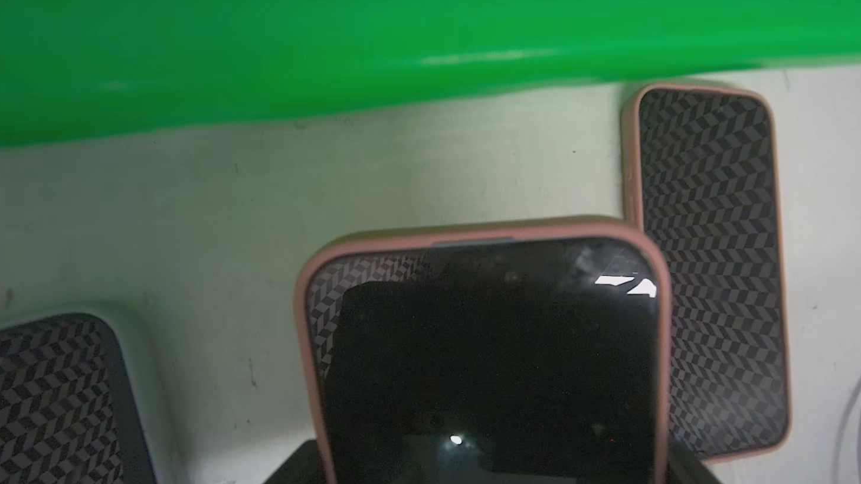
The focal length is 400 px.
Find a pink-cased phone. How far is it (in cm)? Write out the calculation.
Position in the image: (487, 367)
Opposite edges: (307, 386), (670, 386)
Size in pixels = 670 − 307 = 363 px
True size ≈ 6.9 cm
Distance = focal length × true size ÷ size in pixels = 400 × 6.9 ÷ 363 = 7.6 cm
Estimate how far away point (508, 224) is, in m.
0.074
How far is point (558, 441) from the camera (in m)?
0.076
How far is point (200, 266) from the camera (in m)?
0.131
